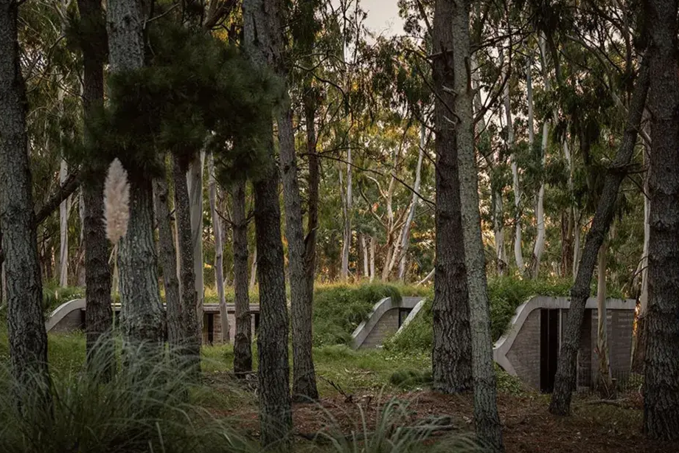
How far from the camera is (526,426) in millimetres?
7442

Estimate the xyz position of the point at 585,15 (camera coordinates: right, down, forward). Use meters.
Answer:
(3.65, -3.12, 11.58)

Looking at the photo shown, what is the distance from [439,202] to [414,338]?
22.5ft

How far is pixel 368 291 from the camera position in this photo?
18.6 m

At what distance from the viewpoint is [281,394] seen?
202 inches

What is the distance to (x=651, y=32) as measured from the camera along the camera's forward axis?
7.84m

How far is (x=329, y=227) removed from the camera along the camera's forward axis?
110 feet

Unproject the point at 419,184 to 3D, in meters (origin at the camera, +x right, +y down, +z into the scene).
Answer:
(2.63, -1.38, 25.80)

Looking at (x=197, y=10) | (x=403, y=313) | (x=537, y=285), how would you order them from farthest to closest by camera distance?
(x=403, y=313) → (x=537, y=285) → (x=197, y=10)

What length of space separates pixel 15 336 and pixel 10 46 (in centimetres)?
207

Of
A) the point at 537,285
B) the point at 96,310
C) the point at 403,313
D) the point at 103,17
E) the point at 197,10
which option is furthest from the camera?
the point at 403,313

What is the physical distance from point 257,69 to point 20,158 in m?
1.77

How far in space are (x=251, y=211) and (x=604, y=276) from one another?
7183 millimetres

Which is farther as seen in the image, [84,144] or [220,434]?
[84,144]

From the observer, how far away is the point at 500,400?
941cm

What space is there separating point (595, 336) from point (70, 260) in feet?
86.2

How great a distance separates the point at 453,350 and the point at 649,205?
8642 millimetres

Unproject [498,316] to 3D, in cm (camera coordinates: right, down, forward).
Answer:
(302, 172, 1486)

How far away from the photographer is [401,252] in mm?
27307

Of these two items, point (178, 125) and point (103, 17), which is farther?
point (103, 17)

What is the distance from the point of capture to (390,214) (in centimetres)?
2991

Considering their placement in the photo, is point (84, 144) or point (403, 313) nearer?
point (84, 144)

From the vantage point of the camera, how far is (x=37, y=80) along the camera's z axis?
16630 mm
